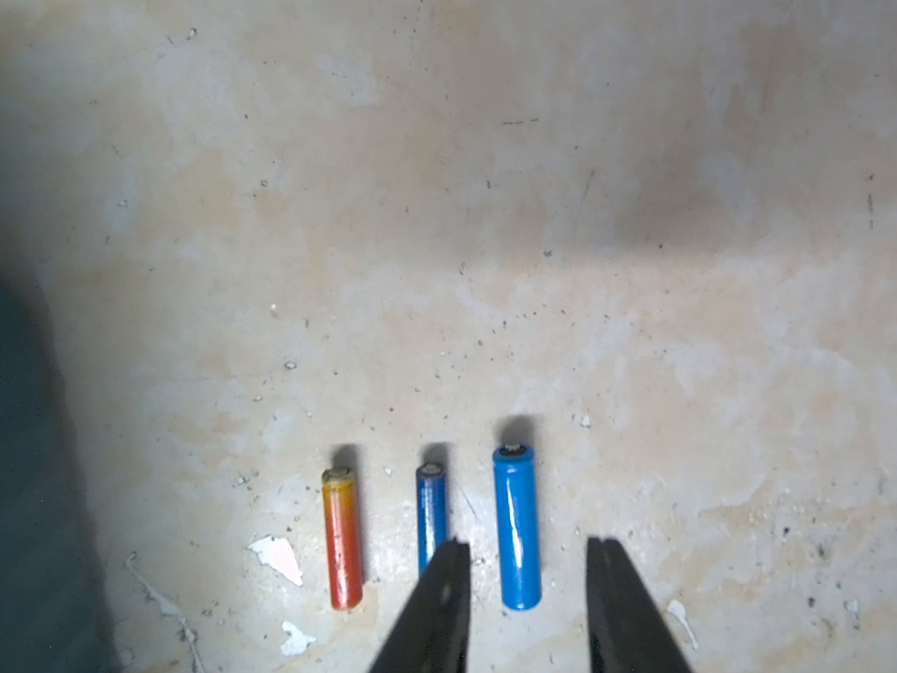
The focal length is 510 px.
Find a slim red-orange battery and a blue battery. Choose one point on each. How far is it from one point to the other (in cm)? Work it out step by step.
Slim red-orange battery: at (341, 508), depth: about 16.6 cm
Blue battery: at (514, 473), depth: about 16.5 cm
Offset across the image: about 5.7 cm
Depth offset = 16.6 - 16.5 = 0.1 cm
Straight-line distance = sqrt(offset across the image^2 + depth offset^2) = sqrt(5.7^2 + 0.1^2) = 5.7 cm
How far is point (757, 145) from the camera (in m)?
0.174
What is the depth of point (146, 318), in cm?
16.6
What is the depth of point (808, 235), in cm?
17.7
